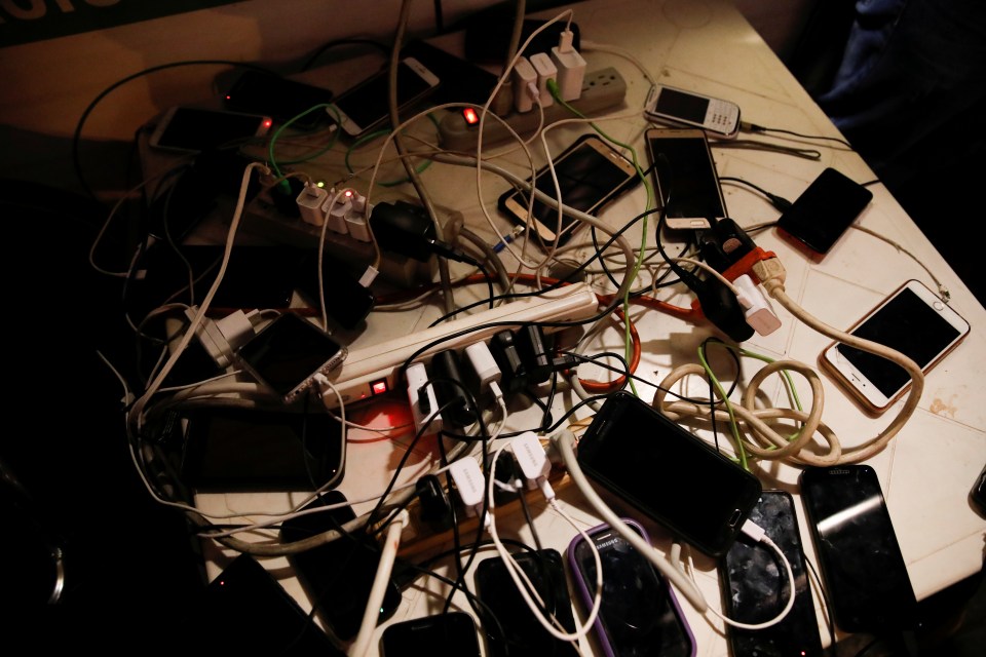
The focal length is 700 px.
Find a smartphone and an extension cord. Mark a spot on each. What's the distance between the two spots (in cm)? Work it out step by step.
Smartphone: at (667, 472), depth ≈ 54.3 cm
Extension cord: at (406, 347), depth ≈ 56.7 cm
Difference in the image plane ≈ 22.7 cm
Depth difference = 56.7 - 54.3 = 2.4 cm
Total distance = sqrt(difference in the image plane^2 + depth difference^2) = sqrt(22.7^2 + 2.4^2) = 22.8 cm
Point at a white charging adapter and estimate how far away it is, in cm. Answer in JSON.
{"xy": [225, 333], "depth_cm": 58.2}
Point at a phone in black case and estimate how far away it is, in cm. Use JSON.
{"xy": [858, 550], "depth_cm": 54.6}
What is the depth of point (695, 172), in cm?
71.7
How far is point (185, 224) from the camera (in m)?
0.671
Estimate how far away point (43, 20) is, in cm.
70.7
